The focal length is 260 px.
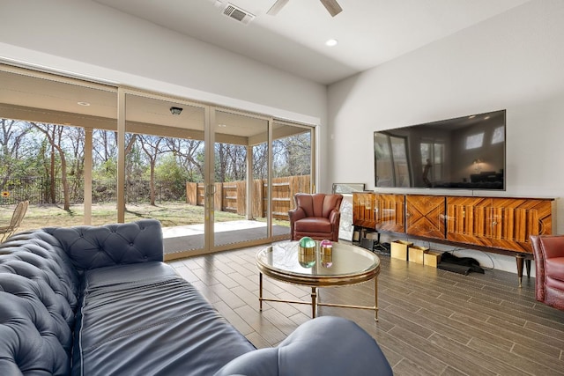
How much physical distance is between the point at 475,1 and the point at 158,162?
15.0 feet

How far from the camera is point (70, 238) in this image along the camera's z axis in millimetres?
1868

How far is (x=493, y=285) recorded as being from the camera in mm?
2773

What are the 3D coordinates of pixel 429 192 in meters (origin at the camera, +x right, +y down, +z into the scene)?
(2.19, 0.07, 3.82)

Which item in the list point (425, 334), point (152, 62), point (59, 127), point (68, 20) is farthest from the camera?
point (59, 127)

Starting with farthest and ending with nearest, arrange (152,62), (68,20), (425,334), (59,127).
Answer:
(59,127), (152,62), (68,20), (425,334)

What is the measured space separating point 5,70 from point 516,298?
18.5ft

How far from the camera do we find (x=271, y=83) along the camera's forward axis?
4.61 meters

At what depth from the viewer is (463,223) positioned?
3176 millimetres

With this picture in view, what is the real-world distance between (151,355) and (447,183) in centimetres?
376

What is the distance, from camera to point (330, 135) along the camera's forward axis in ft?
17.9

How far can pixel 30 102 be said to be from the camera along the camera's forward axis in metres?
3.69

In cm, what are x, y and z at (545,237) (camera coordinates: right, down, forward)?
(222, 42, 218)

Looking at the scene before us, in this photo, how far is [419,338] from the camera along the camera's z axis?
1.80 meters

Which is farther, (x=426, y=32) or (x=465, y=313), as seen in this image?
(x=426, y=32)

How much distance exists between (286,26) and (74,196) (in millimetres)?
4312

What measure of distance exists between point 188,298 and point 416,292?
2218mm

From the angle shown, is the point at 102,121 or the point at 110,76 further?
the point at 102,121

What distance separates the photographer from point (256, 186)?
15.4 feet

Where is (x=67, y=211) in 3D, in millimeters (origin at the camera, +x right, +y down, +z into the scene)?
(-3575, 396, 4293)

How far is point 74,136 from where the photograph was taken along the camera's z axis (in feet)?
14.2

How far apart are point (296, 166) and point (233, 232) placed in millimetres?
1811

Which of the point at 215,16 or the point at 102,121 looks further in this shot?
the point at 102,121
